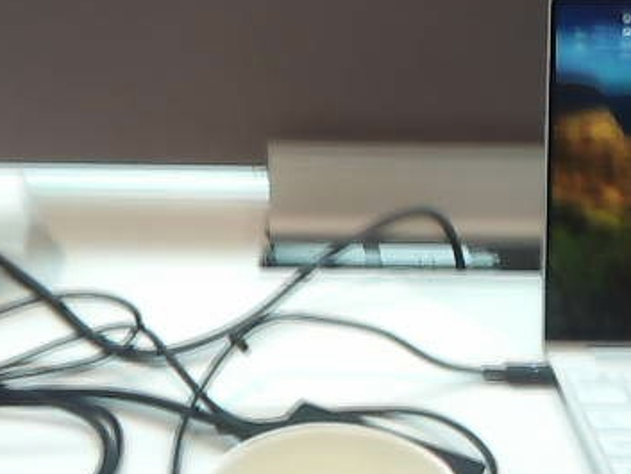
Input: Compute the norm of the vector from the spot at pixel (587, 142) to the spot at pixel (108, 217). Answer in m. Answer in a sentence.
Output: The distance of the spot at pixel (587, 142) from the spot at pixel (108, 217) is about 0.352 m.
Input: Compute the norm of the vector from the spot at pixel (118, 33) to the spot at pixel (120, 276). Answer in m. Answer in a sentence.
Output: The distance of the spot at pixel (118, 33) from the spot at pixel (120, 276) is about 0.189 m.
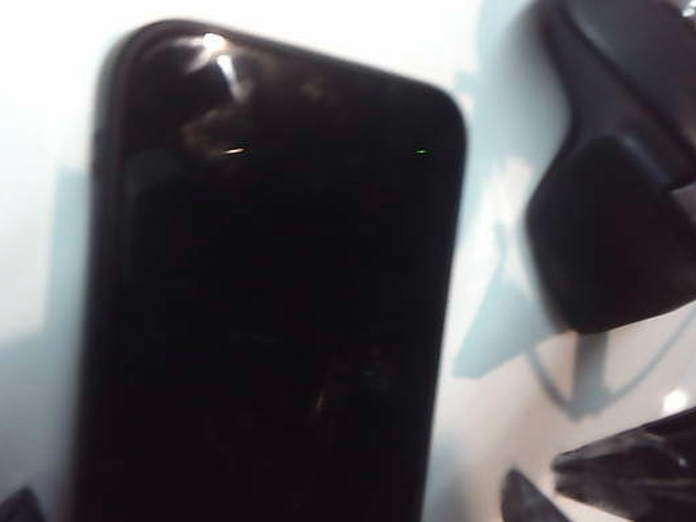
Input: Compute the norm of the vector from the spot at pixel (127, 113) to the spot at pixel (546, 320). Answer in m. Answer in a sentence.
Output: The distance of the spot at pixel (127, 113) from the spot at pixel (546, 320) is about 0.146 m.
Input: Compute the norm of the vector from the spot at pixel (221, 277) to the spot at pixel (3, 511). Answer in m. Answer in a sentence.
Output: The distance of the spot at pixel (221, 277) from the spot at pixel (3, 511) is about 0.049 m.
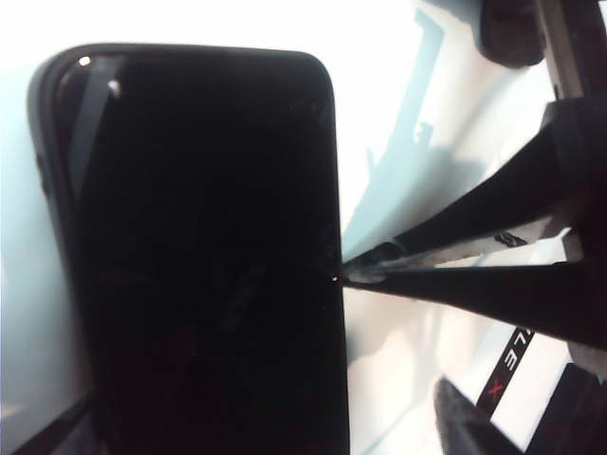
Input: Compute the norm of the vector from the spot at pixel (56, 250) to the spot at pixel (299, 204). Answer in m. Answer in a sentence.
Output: The distance of the spot at pixel (56, 250) from the spot at pixel (299, 204) is about 0.063 m.
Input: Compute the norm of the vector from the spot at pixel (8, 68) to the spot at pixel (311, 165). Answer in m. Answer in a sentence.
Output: The distance of the spot at pixel (8, 68) from the spot at pixel (311, 165) is about 0.076 m.
